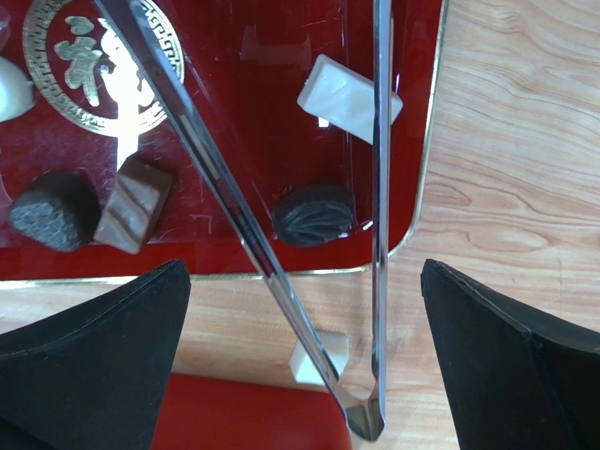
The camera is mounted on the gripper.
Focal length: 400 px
What's the depth of the spot at pixel (510,107) in this frame? Report lengths in millimetres. Just the number.
168
Estimate the real-world distance between the spot at pixel (466,86) and the spot at pixel (432,389). Report lengths in millimetres. Just the number.
178
What is the true 3D distance from the spot at pixel (269,30) to the spot at pixel (460,237)? Report lengths in millimetres. Just the number.
129
How far away does the spot at pixel (269,30) sit from the point where this was shot? Report lengths in millimetres. Just the number.
148
